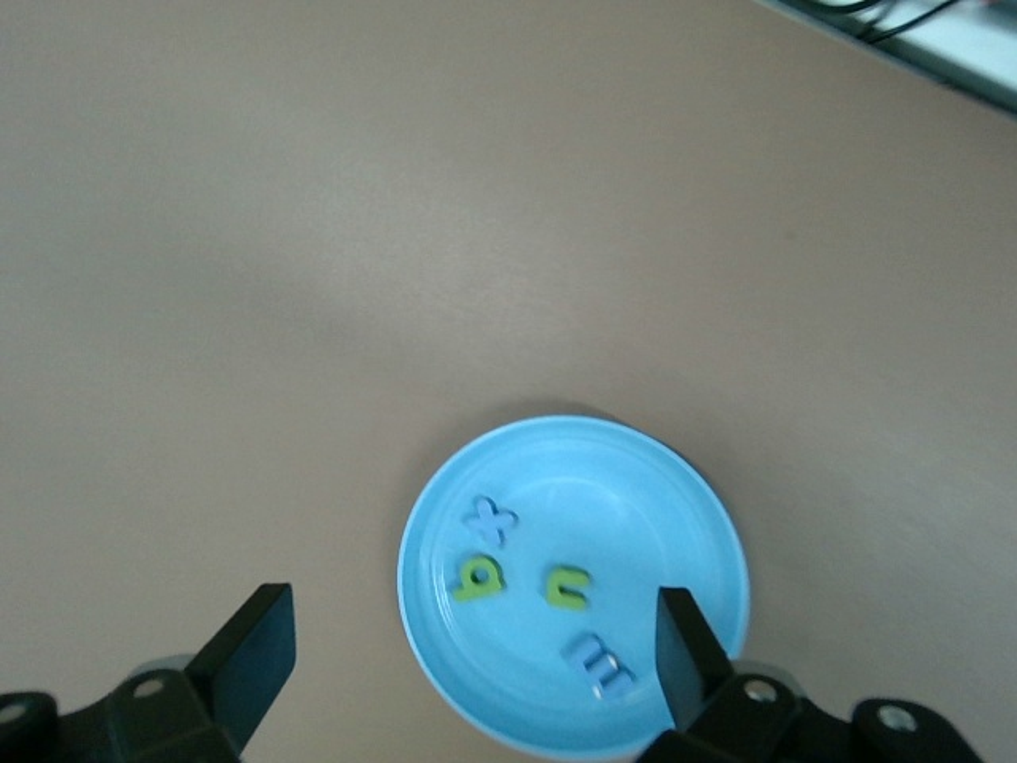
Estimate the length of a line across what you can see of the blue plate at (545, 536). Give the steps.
Real span ~ 19.9 cm
Edges: (454, 708), (682, 459)
Span in pixels = sqrt((682 - 454)**2 + (708 - 459)**2) = 338 px
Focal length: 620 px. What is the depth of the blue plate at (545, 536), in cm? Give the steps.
Distance = focal length * real span / span in pixels = 620 * 19.9 / 338 = 36.5 cm
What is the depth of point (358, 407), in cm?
39.2
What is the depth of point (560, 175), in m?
0.37
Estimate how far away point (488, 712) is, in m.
0.37
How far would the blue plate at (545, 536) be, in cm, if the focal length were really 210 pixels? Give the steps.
Distance = focal length * real span / span in pixels = 210 * 19.9 / 338 = 12.4 cm
